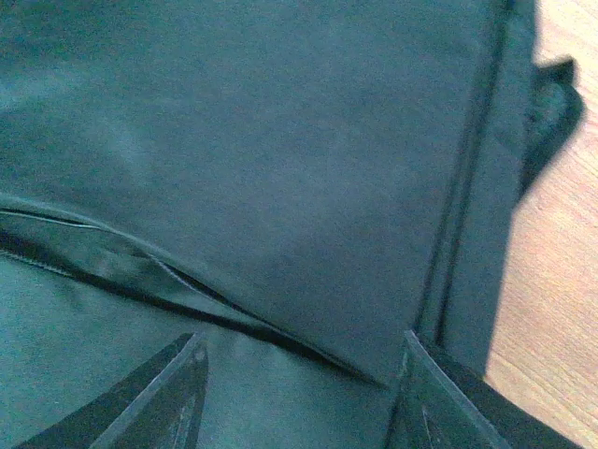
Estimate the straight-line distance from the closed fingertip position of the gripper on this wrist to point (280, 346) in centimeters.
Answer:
9.1

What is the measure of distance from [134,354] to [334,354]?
9.6cm

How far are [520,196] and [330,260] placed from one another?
16.8 centimetres

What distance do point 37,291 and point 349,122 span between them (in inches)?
7.35

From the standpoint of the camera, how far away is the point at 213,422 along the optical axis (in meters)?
0.166

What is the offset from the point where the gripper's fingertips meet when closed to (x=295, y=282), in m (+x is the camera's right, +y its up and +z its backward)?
(-0.003, 0.005, -0.088)

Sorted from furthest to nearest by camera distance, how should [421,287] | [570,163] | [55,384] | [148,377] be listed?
[570,163] → [421,287] → [55,384] → [148,377]

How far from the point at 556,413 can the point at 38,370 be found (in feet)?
0.939

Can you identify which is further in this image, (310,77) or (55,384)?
(310,77)

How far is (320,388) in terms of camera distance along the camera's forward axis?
0.177 meters

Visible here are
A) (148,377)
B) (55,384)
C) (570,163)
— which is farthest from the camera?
(570,163)

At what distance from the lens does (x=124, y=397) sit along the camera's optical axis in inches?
2.46

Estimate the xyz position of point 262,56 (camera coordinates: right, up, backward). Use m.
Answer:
(-0.023, 0.102, -0.223)

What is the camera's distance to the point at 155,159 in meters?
0.189

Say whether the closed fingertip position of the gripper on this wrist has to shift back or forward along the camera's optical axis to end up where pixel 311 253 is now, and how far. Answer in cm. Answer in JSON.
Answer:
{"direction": "forward", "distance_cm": 9.3}

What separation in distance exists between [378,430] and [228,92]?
196mm

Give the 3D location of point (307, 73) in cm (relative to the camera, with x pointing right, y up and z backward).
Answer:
(0.5, 9.4, -22.7)

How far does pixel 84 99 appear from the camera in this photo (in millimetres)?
193

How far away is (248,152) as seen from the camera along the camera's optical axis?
0.655ft

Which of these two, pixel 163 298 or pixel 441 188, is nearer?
pixel 163 298

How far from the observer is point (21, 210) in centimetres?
17.3

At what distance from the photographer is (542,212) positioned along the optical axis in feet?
0.866

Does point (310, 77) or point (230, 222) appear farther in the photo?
point (310, 77)

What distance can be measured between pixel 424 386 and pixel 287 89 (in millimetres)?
186

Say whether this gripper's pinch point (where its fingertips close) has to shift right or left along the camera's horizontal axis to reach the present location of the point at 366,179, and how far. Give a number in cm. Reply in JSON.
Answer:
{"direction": "right", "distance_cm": 3.7}

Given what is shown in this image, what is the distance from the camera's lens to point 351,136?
0.217m

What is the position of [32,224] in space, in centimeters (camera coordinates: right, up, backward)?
(-13.1, 0.0, -17.8)
